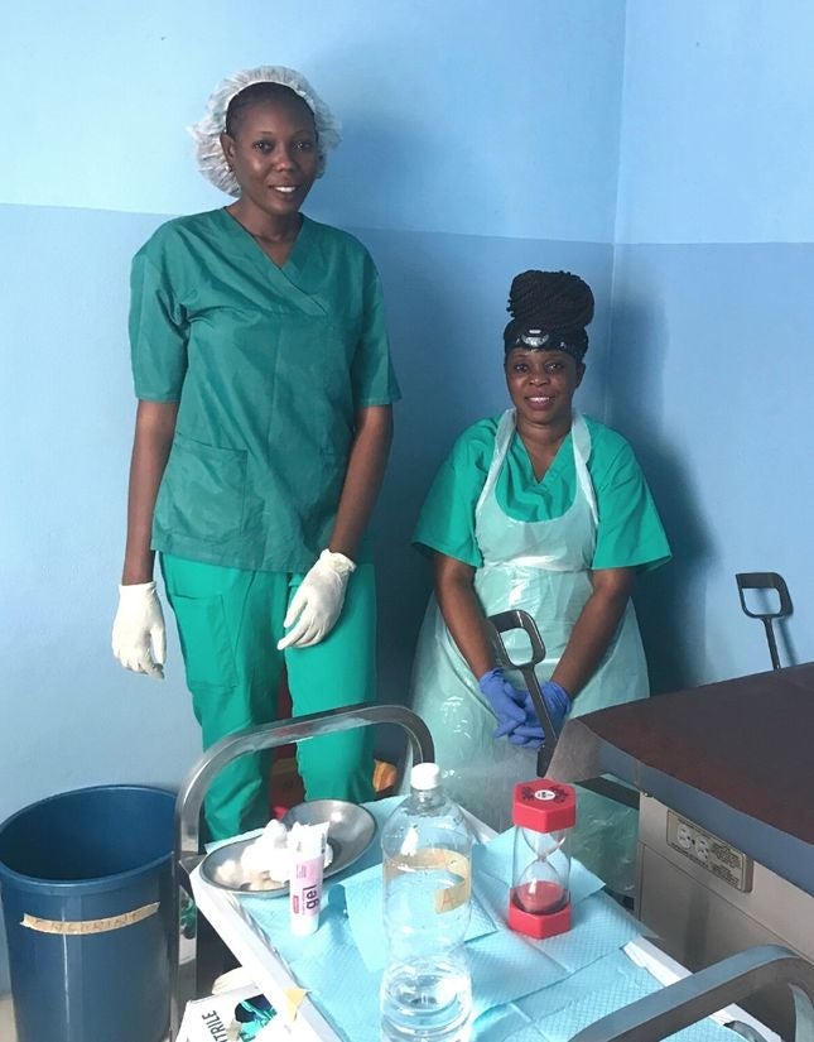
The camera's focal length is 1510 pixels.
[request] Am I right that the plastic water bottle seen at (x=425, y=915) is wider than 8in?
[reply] no
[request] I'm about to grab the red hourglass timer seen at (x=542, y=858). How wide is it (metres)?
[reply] 0.063m
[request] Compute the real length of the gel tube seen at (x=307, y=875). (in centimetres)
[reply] 12.6cm
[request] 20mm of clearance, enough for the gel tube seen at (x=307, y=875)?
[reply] no
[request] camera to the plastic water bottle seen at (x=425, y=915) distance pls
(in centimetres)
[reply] 166.9cm
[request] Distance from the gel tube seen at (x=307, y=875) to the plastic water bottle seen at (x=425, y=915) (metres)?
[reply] 0.142m
